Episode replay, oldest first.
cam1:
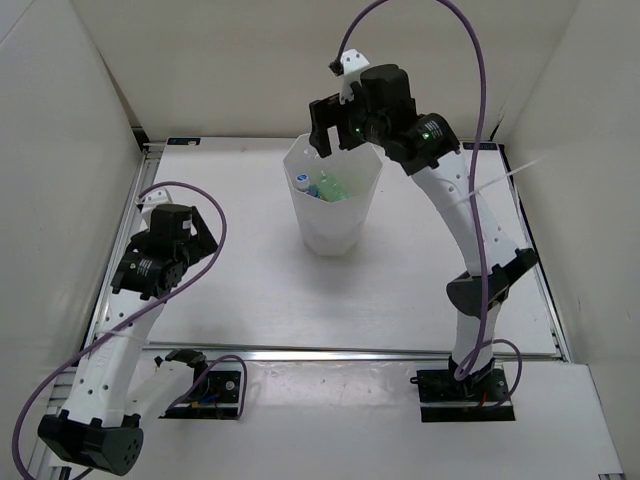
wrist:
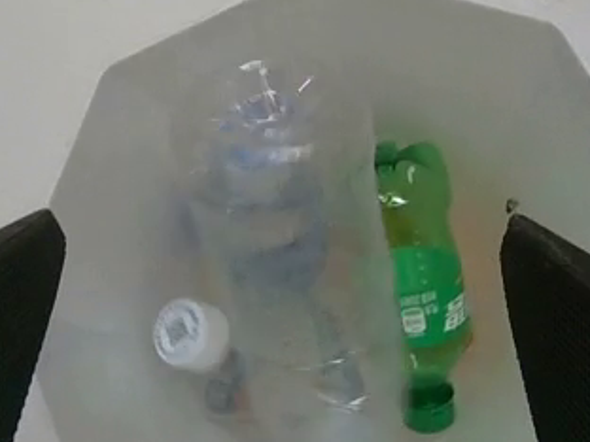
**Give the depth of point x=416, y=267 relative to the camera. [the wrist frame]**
36.8 cm.

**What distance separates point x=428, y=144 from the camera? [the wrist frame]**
35.4 cm.

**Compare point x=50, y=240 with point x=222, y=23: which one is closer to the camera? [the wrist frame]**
Point x=50, y=240.

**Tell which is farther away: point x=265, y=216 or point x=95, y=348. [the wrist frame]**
Point x=265, y=216.

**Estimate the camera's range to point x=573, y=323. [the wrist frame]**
11.1 cm.

